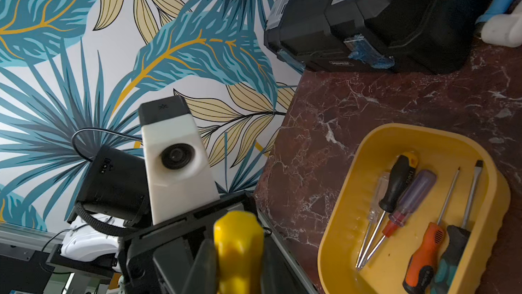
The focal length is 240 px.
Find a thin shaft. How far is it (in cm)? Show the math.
Pixel: (460, 167)
Endpoints: (438, 224), (459, 167)
Size in pixels = √((459 - 438)² + (224 - 167)²) = 61 px
Real size ≈ 7.3 cm
Depth = focal length · real size / size in pixels = 240 · 7.3 / 61 = 28.7 cm
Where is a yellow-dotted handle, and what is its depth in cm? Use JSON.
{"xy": [239, 232], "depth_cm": 7.7}
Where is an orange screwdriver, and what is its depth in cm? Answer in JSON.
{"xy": [422, 264], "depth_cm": 28.3}
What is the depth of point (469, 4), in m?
0.322
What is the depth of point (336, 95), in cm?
56.5
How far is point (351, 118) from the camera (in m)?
0.498
